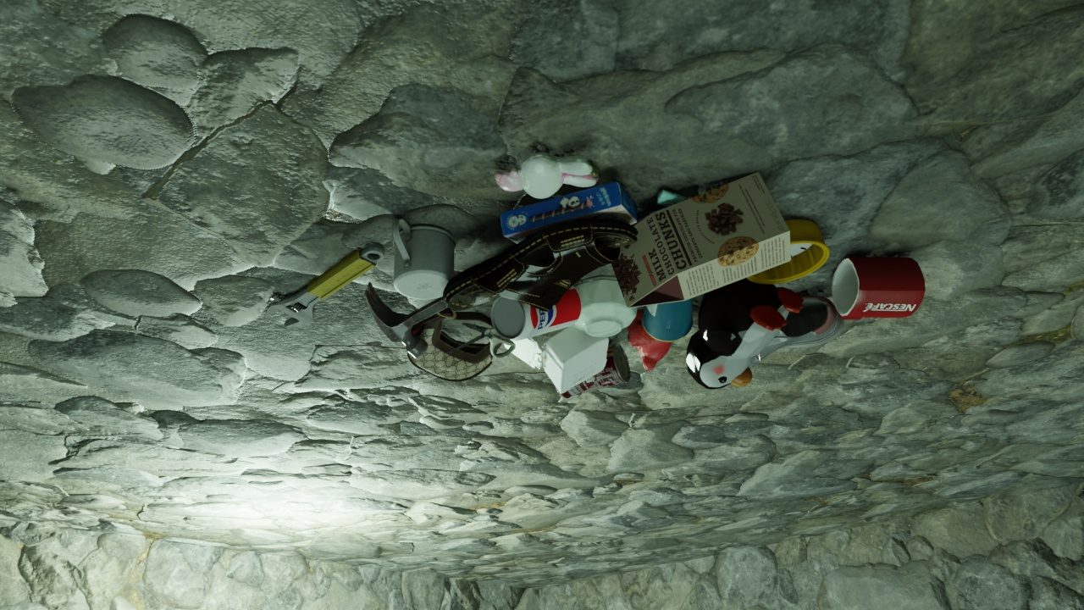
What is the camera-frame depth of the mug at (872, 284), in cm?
114.1
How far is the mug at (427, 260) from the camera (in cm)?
102.1
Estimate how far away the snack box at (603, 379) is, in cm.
136.1
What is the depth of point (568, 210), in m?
0.953
